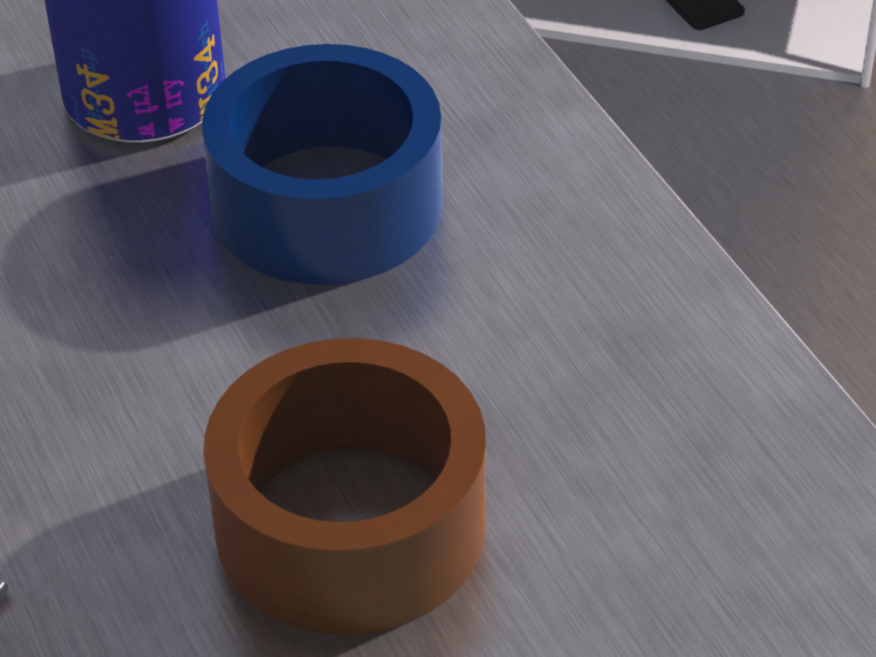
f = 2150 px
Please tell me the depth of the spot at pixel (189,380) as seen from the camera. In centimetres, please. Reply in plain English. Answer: 85.6 cm.
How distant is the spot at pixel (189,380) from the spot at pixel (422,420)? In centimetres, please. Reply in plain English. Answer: Straight line: 10.9 cm.
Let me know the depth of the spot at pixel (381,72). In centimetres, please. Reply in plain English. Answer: 91.3 cm.
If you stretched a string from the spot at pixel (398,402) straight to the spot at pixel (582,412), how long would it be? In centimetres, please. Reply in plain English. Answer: 8.0 cm or so.
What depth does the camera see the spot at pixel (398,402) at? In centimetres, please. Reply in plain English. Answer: I'd estimate 80.4 cm.
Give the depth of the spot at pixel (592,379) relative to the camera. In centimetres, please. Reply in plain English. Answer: Somewhere near 85.3 cm.
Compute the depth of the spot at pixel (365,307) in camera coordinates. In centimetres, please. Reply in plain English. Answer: That's 88.2 cm.
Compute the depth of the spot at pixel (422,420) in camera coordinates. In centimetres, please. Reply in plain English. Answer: That's 80.1 cm.
